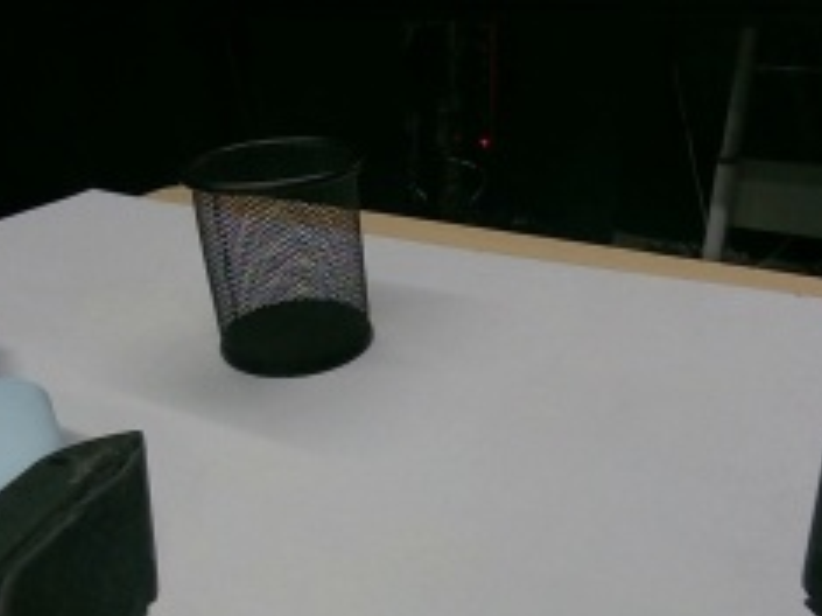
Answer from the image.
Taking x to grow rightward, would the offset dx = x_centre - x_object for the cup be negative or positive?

positive

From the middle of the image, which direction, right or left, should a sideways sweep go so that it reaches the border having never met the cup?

right

